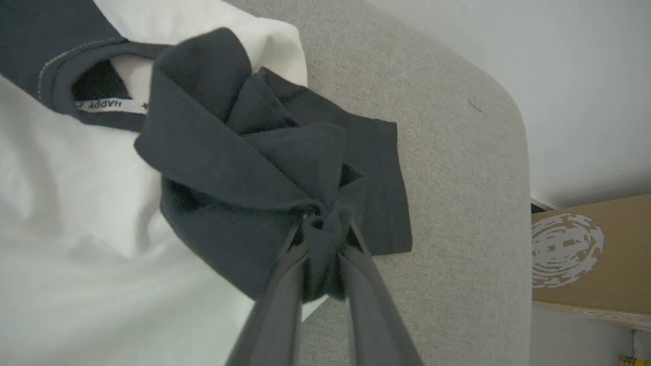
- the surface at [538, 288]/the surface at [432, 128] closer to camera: the surface at [432, 128]
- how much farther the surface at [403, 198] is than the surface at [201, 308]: 2.6 inches
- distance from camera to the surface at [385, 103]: 8.7 inches
